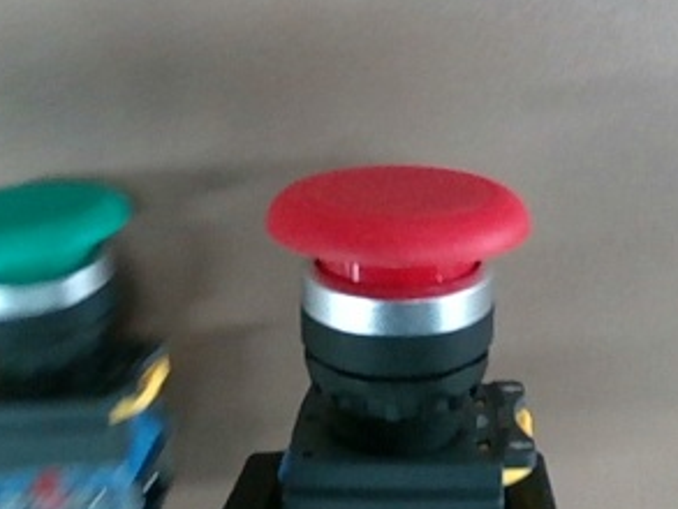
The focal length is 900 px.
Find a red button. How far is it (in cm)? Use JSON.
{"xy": [399, 232], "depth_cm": 12.9}
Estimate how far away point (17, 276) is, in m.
0.178
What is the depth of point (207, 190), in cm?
20.2
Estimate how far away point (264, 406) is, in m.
0.215
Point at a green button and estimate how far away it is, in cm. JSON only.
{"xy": [35, 232], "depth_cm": 17.7}
